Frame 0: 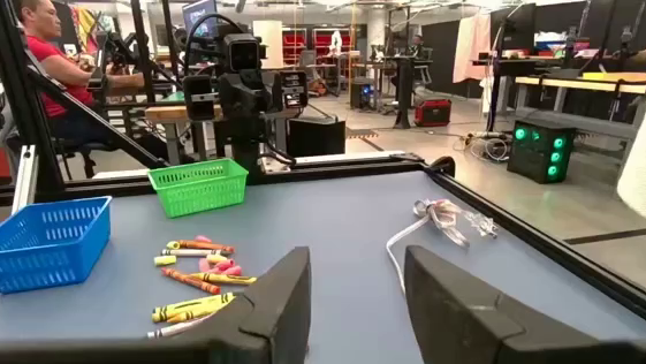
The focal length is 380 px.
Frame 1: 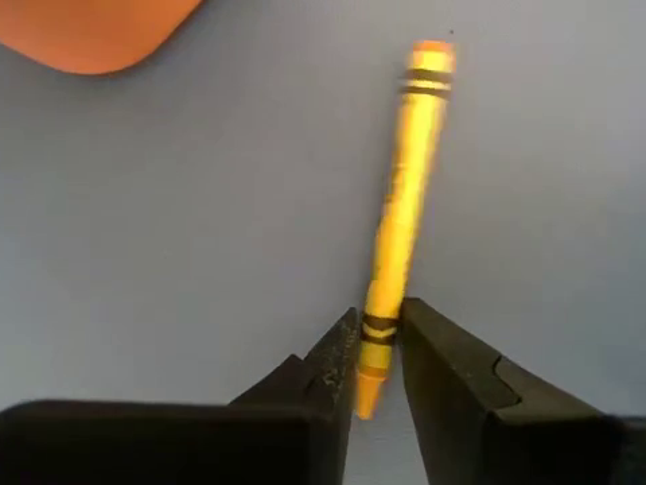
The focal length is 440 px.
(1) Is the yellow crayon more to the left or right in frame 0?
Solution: left
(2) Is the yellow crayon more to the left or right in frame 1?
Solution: right
